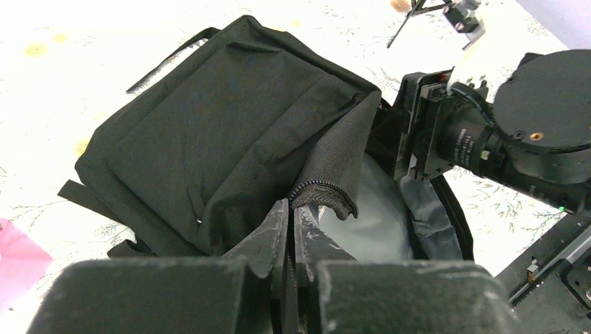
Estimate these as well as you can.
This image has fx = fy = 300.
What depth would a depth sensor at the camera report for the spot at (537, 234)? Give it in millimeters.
about 444 mm

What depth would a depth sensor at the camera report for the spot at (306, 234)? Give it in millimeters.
about 97 mm

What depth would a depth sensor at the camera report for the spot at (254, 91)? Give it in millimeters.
about 350 mm

